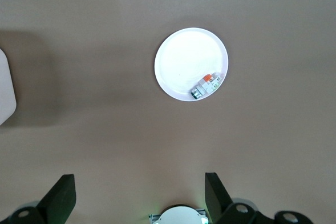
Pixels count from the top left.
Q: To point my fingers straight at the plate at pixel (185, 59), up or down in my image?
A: up
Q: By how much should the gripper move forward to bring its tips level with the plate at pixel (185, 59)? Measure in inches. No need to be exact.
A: 16in
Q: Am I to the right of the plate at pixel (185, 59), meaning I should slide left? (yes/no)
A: no
